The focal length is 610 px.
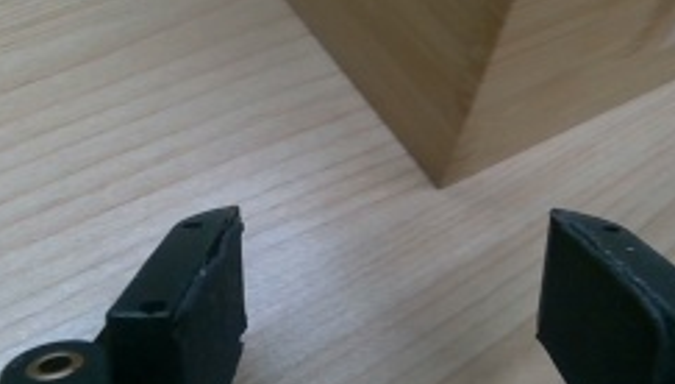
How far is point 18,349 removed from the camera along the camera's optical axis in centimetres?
11.0

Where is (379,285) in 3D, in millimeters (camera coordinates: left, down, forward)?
(-9, 19, 124)

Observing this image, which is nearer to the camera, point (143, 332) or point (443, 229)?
point (143, 332)

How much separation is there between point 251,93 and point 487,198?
63 millimetres

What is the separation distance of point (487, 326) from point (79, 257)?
0.08 meters

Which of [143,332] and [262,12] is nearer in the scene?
[143,332]

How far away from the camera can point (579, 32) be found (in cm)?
11.7

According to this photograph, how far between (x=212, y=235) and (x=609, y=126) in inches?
4.54

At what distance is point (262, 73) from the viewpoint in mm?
155

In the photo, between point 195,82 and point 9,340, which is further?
point 195,82

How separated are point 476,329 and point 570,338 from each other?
3.6cm

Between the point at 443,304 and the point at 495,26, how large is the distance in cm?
5.5

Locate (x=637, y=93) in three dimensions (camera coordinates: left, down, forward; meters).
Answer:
(-0.080, -0.026, 0.161)

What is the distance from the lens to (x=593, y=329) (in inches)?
3.14

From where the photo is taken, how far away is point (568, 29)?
0.374 feet

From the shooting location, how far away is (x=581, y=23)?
11.5 cm

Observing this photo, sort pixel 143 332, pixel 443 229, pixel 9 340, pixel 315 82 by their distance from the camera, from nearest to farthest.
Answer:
1. pixel 143 332
2. pixel 9 340
3. pixel 443 229
4. pixel 315 82

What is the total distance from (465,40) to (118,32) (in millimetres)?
94

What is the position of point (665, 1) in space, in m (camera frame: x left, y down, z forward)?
(-0.068, -0.040, 0.127)

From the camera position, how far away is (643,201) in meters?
0.14

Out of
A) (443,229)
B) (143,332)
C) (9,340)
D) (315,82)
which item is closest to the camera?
(143,332)

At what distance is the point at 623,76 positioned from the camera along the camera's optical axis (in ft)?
0.48

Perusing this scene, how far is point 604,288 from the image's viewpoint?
77 mm
